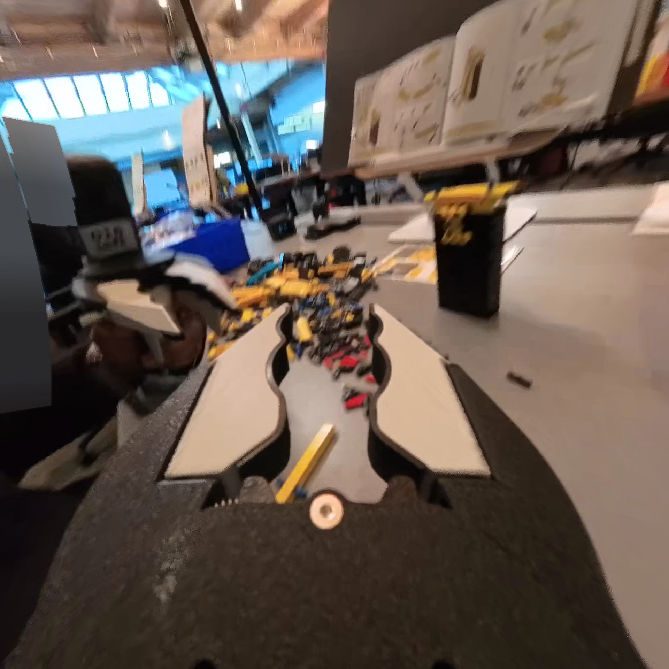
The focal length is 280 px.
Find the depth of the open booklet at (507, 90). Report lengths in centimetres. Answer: Maybe 32.6 centimetres.
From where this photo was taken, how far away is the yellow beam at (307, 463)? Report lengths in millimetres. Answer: About 189 millimetres.
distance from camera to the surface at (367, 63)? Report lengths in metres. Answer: I'd estimate 0.465 metres.
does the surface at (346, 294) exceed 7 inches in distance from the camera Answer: yes
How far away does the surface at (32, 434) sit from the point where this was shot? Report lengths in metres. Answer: 0.306 metres or so.
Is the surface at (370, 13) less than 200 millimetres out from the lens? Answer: no
